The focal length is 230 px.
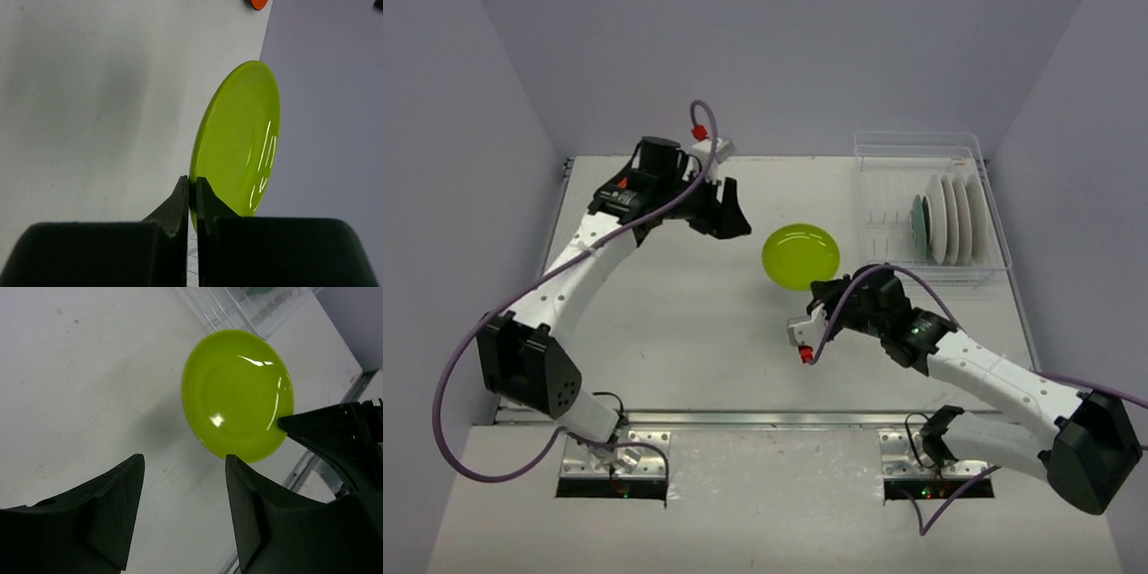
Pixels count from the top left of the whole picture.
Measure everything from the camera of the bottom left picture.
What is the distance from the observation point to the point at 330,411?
263 mm

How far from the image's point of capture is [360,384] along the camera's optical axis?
641 millimetres

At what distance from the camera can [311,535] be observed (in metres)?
0.05

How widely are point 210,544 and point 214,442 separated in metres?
0.26

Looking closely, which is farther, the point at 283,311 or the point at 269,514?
the point at 283,311

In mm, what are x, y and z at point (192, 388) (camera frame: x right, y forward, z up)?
(-1, 242, 47)

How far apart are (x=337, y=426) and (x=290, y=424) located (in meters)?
0.05

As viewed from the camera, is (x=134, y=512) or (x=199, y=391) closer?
(x=134, y=512)

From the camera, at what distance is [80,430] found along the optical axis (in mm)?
359

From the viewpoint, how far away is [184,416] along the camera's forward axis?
429 millimetres

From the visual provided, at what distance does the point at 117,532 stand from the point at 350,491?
275mm

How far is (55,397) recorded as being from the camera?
350 mm

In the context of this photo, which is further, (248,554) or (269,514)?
(248,554)

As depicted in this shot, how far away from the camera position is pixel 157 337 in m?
0.42

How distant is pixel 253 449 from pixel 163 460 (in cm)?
18.6

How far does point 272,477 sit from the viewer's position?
0.49 metres

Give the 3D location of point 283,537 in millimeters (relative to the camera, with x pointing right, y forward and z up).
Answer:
(22, 56, -25)
